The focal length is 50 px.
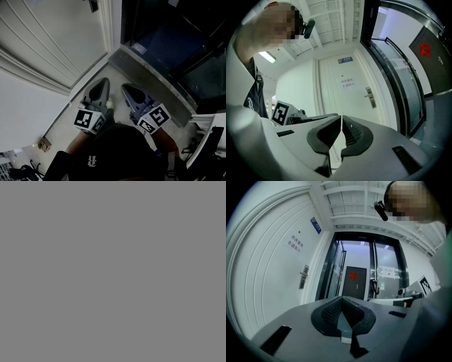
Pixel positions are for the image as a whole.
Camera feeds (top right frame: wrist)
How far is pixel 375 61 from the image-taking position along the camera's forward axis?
0.83 m

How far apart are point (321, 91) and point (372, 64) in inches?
40.11

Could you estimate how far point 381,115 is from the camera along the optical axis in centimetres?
60.9

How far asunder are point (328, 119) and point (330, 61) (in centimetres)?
108.5

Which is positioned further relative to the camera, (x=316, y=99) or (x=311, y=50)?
(x=311, y=50)

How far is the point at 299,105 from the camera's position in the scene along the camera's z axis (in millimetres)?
740

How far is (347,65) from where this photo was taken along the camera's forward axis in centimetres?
89.7

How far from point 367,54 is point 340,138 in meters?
1.56

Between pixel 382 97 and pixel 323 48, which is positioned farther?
pixel 323 48

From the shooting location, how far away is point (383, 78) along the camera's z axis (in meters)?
0.75

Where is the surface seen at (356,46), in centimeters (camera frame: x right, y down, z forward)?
(37.9, -98.0, 99.5)

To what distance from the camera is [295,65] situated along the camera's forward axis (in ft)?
3.34

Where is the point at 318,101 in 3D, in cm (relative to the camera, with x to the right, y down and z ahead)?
(-32.0, 17.4, 73.9)

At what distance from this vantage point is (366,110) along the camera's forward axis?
68.6 cm

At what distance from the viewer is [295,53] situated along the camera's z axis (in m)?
1.07

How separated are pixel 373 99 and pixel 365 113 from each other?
24.0cm

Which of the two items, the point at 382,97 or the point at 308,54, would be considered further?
the point at 308,54
